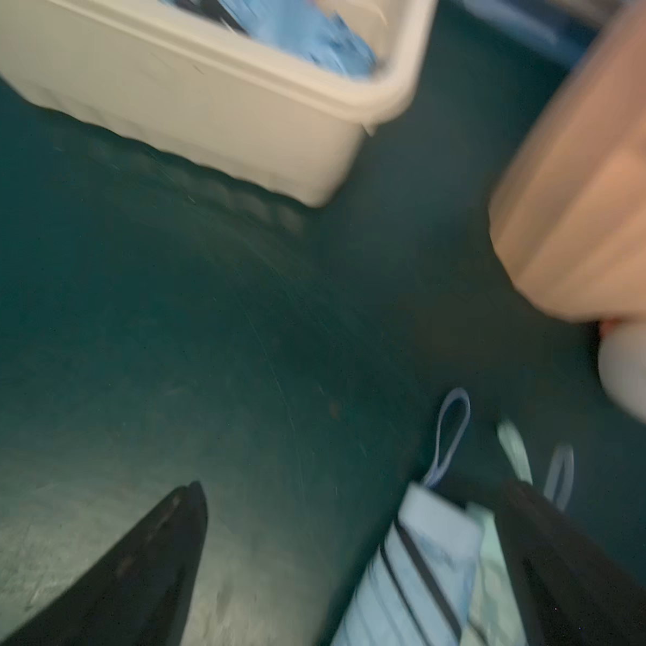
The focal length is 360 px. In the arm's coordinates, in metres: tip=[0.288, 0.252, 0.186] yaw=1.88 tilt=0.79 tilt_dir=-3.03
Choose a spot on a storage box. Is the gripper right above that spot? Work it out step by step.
Storage box: pixel (136, 65)
Where the gripper would land: (300, 462)
Offset right in the image ≈ -0.111 m
Offset up in the image ≈ 0.205 m
Image right, in the arm's axes = (cos(yaw), sin(yaw)) = (cos(1.88), sin(1.88)) = (-0.304, 0.953)
Image up, in the arm's axes = (-sin(yaw), cos(yaw)) = (-0.953, -0.304)
Move = offset right × image right + offset up × image up = -0.111 × (-0.304, 0.953) + 0.205 × (-0.953, -0.304) = (-0.162, -0.168) m
New position = tip + move = (0.288, 0.252) + (-0.162, -0.168) = (0.126, 0.084) m
Length of the move = √((-0.162)² + (-0.168)²) = 0.233 m
Lined up (within 0.02 m)? 0.233 ≥ 0.02, so no
